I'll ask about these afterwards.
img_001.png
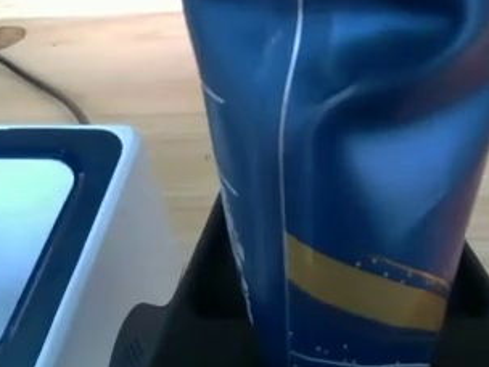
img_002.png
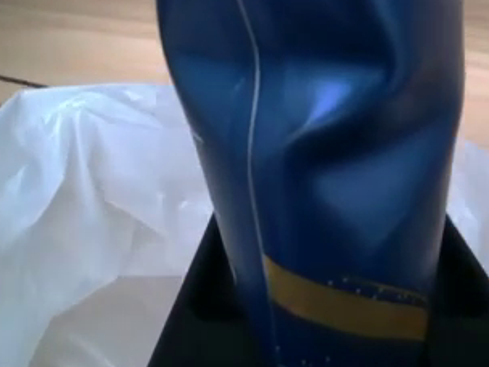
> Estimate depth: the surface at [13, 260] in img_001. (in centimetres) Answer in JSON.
{"result_cm": 13.5}
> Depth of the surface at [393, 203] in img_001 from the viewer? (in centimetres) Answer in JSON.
{"result_cm": 5.4}
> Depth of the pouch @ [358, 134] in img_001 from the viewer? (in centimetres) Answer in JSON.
{"result_cm": 5.0}
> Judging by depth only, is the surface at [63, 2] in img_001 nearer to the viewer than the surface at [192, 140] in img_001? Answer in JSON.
{"result": false}
